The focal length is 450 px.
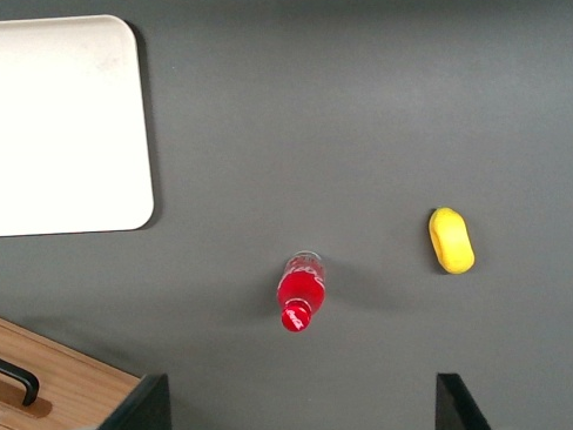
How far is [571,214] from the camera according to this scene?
1.847 ft

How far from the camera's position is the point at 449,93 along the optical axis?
1.830 ft

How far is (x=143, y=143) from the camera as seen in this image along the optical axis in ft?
1.950

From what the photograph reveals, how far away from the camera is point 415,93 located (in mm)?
561

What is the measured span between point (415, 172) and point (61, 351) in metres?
0.523

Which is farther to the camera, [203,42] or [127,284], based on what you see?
[127,284]

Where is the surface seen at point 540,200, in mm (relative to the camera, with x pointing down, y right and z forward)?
(-19, 333, 564)

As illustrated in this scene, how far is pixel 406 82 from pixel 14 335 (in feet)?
1.982

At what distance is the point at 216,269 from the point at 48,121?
0.927 feet

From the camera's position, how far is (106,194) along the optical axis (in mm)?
606

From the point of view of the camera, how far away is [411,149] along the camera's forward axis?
57.0cm

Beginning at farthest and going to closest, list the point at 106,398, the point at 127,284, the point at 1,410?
the point at 127,284, the point at 106,398, the point at 1,410

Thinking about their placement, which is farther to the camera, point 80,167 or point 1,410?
point 80,167

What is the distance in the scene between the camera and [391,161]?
0.574 metres

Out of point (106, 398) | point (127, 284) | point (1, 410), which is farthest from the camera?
point (127, 284)

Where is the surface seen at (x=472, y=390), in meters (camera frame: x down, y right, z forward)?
(0.245, 0.259, 0.602)

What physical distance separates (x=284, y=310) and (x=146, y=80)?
0.350 metres

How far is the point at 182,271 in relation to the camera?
0.613m

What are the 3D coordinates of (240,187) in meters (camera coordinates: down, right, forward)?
(-0.035, -0.059, 0.593)

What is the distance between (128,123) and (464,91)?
1.398ft

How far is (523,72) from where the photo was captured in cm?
54.7

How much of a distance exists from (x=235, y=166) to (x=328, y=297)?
0.694 ft

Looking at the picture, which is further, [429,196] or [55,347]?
[55,347]
